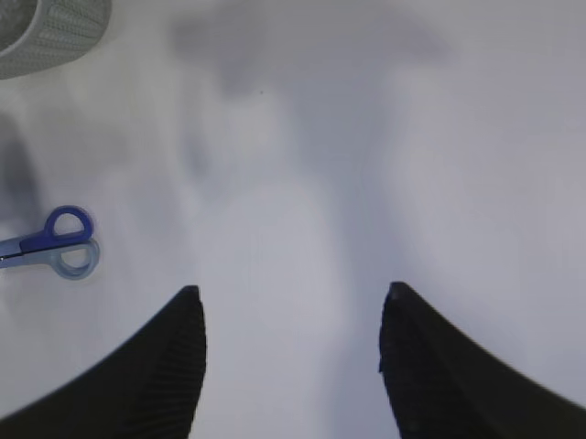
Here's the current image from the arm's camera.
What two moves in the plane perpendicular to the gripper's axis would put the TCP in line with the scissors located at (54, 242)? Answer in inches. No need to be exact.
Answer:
6 to the left / 3 down
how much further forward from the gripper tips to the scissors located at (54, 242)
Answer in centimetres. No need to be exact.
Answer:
19
